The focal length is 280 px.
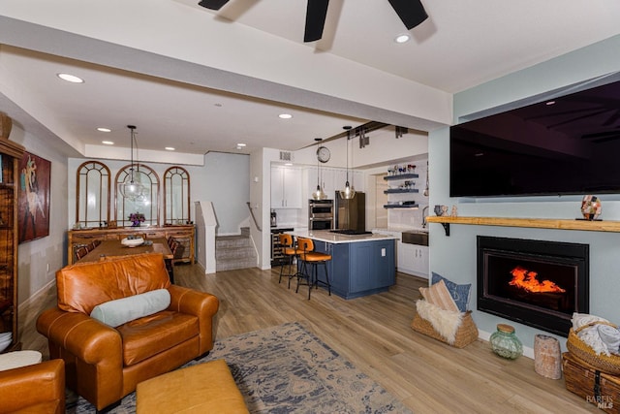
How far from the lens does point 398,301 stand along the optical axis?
170 inches

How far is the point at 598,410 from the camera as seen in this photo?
79.9 inches

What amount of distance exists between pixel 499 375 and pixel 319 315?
1984 millimetres

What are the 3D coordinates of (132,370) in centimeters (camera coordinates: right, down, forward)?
(-130, 120, 208)

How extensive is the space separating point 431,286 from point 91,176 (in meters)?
7.33

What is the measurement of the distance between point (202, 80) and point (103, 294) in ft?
6.62

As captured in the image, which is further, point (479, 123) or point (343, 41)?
point (479, 123)

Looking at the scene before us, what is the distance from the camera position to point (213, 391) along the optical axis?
60.9 inches

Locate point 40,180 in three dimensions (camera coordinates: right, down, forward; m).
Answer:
(-4.23, -0.41, 4.46)

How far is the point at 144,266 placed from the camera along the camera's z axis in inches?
114

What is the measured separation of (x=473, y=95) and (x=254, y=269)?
5.20 metres

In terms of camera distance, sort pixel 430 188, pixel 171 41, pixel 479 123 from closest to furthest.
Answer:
pixel 171 41 < pixel 479 123 < pixel 430 188

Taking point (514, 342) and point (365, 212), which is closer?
point (514, 342)

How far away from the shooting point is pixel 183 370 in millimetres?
1747

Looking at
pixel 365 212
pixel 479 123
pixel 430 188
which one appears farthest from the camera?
pixel 365 212

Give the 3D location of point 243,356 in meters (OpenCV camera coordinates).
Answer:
(-0.63, 1.43, 2.72)

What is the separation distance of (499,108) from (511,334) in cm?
230

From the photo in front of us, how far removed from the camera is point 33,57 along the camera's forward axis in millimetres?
2490

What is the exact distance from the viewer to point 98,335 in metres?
1.89

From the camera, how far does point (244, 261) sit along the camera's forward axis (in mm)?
6562

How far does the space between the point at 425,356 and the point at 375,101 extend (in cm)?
253

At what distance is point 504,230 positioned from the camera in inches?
116

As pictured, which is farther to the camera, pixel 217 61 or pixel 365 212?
pixel 365 212
